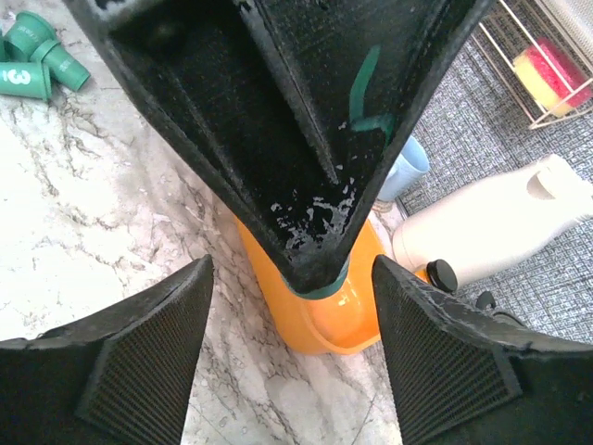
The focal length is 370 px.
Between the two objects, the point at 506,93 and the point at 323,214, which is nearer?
the point at 323,214

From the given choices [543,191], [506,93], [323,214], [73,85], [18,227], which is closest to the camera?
[323,214]

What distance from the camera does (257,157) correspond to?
0.08m

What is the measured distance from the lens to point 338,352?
33.5cm

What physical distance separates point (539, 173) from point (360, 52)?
1.498 ft

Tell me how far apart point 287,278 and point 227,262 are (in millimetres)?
297

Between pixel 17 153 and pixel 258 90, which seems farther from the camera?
pixel 17 153

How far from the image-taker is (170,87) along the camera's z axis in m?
0.06

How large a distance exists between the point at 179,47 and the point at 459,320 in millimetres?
80

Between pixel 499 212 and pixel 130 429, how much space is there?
49.5 cm

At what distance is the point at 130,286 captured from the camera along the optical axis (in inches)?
12.41

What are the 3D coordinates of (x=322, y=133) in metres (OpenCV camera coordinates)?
(0.005, -0.019, 0.076)

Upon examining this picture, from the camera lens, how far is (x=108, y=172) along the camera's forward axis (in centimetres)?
35.2

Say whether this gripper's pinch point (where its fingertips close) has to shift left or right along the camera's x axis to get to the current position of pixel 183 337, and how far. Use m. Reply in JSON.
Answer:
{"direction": "left", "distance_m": 0.030}

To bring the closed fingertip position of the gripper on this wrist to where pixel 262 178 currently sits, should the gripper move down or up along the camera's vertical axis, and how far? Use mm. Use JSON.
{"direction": "up", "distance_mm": 28}

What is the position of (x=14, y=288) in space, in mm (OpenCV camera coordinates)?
(-208, 47, 264)

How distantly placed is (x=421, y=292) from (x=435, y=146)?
63.8 centimetres

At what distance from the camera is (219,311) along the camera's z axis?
35.5 cm

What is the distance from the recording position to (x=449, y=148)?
66.0 cm

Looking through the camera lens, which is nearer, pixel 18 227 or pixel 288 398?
pixel 18 227

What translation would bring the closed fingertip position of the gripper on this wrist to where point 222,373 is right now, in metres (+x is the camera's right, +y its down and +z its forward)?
(-0.063, 0.117, 0.180)

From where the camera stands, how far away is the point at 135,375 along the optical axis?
0.08 m

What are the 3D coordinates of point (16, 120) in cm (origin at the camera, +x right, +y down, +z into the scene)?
(-25.1, -9.3, 32.1)

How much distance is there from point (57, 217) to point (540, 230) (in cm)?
53.1

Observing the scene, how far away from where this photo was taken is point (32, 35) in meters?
0.34

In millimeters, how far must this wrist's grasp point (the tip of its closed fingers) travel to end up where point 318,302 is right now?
294

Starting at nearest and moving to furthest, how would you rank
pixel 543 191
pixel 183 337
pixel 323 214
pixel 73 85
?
pixel 323 214 < pixel 183 337 < pixel 73 85 < pixel 543 191
